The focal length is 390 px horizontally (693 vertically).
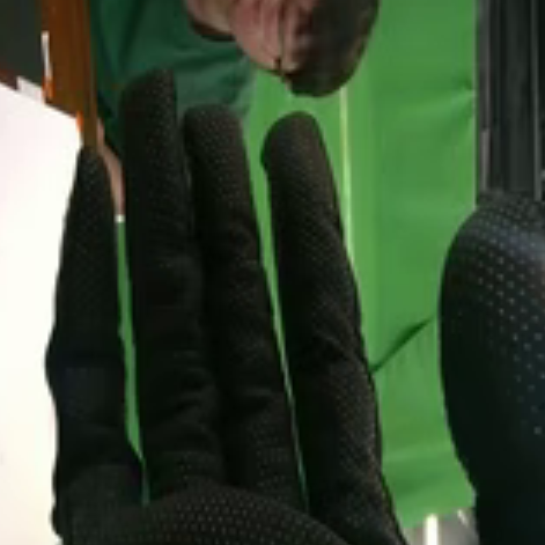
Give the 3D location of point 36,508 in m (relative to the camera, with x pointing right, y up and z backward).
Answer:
(-0.190, -0.107, -0.291)

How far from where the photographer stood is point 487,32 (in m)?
2.93

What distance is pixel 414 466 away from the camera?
4.878ft

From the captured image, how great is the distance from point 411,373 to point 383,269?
237 millimetres

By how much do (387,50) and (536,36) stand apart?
1700 millimetres

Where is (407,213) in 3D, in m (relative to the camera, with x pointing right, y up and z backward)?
(0.485, 0.118, -1.484)

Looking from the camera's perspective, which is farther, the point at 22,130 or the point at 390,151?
the point at 390,151

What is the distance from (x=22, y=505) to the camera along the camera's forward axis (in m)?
0.27

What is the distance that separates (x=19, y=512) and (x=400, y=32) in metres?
1.42

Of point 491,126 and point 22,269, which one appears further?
point 491,126

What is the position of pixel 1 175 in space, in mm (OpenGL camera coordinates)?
(-204, 42, -278)

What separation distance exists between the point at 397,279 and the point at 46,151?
1322 mm

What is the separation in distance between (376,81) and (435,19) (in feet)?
0.74

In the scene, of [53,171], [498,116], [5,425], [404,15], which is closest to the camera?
[5,425]

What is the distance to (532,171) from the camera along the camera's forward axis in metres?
2.68

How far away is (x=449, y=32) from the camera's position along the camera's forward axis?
4.713ft

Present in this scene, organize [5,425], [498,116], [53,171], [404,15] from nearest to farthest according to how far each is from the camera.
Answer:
[5,425], [53,171], [404,15], [498,116]

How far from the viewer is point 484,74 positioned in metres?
2.98

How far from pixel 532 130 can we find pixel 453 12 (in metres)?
1.58

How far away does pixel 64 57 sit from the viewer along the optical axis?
0.40 metres

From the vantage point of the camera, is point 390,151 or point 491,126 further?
point 491,126

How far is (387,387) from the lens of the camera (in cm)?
147.8

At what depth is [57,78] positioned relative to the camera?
1.238 ft
